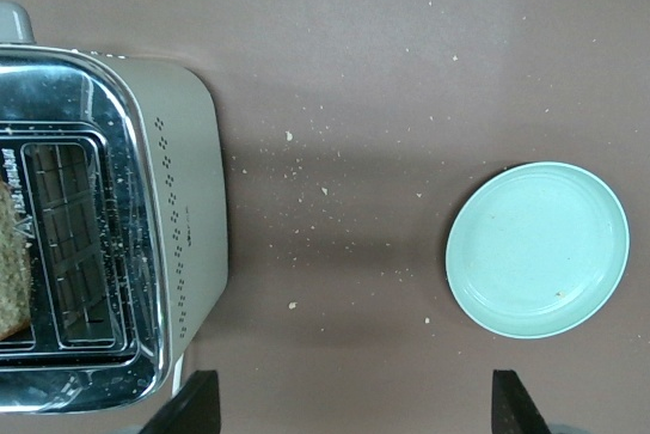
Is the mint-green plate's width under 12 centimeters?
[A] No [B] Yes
[A] No
